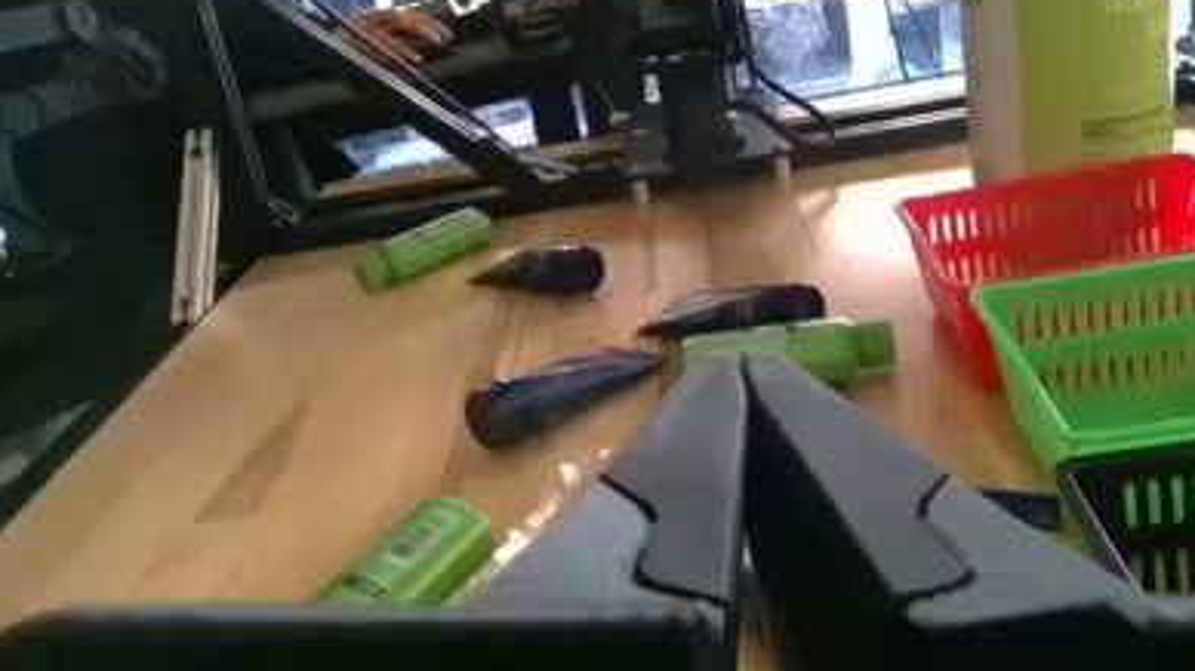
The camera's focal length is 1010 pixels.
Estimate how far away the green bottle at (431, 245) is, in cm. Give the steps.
True size ≈ 9.9 cm
Opposite edges: (359, 276), (492, 219)
Size in the image = sqrt((492 - 359)^2 + (276 - 219)^2) = 145 px
Depth = focal length * true size / size in the image = 1010 * 9.9 / 145 = 69.0 cm
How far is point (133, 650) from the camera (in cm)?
3.5
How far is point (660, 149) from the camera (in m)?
0.769
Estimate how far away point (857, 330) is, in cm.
45.4
